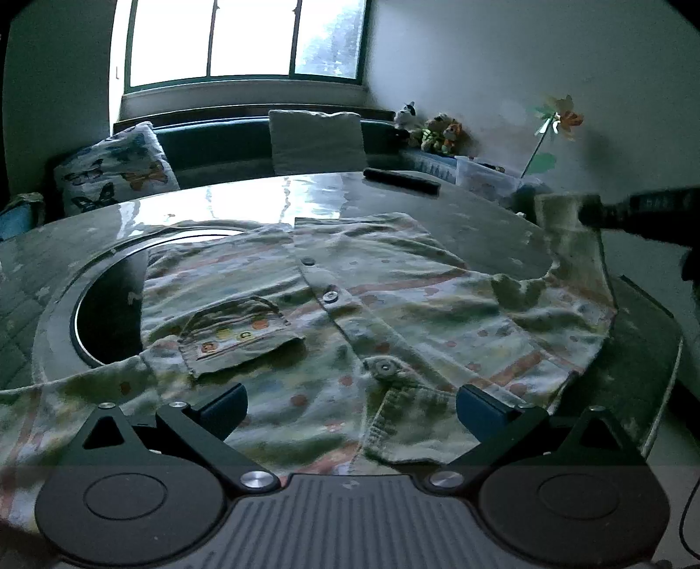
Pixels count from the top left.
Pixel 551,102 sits 43.6 inches from the camera.
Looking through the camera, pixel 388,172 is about 25.4 inches away.
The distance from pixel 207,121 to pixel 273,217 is 70.6 inches.
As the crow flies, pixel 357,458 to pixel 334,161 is 75.4 inches.
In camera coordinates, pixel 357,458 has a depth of 5.9 inches.
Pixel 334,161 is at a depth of 71.3 inches.
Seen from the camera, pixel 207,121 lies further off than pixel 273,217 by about 47.9 inches.
